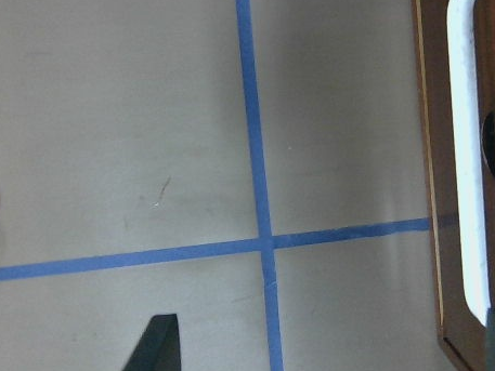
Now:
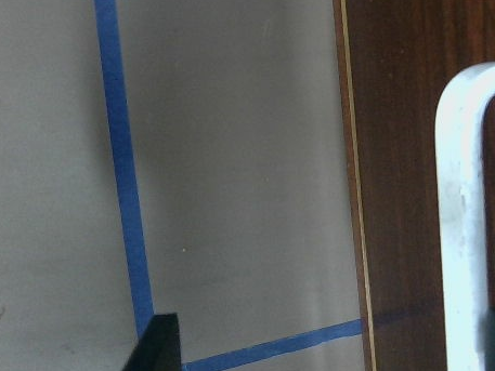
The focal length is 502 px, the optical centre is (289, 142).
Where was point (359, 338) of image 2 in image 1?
[426, 233]
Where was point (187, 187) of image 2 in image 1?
[293, 101]
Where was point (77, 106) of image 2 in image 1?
[219, 40]
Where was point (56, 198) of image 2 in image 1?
[204, 104]
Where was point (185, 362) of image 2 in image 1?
[289, 233]
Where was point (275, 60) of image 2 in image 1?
[361, 6]
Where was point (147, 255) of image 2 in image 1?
[264, 150]
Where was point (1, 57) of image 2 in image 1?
[172, 6]
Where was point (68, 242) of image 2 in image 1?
[211, 136]
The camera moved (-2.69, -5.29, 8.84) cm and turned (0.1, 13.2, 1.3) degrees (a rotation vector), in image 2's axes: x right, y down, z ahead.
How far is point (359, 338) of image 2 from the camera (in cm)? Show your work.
Match in image 1: (426, 233)
Lens distortion: small
With the camera's turn undone = (426, 233) rotated by (-0.1, -13.2, -1.3) degrees = (309, 229)
Parallax in y = 229 - 338 = -109 px
Pixels from centre = 229 - 142 = 87 px
Depth = (focal length * move down - pixels from centre * move ahead) / parallax = (502 * (-5.29) - 87 * 8.84) / (-109) = (-2655.58 - 769.08) / (-109) = -3424.66 / (-109) = 31.4 cm
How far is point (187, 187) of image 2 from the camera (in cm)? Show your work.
Match in image 1: (293, 101)
Lens distortion: small
With the camera's turn undone = (293, 101) rotated by (-0.1, -13.2, -1.3) degrees = (175, 102)
Parallax in y = 102 - 187 = -85 px
Pixels from centre = 102 - 142 = -40 px
Depth = (focal length * move down - pixels from centre * move ahead) / parallax = (502 * (-5.29) - (-40) * 8.84) / (-85) = (-2655.58 - (-353.6)) / (-85) = -2301.98 / (-85) = 27.1 cm
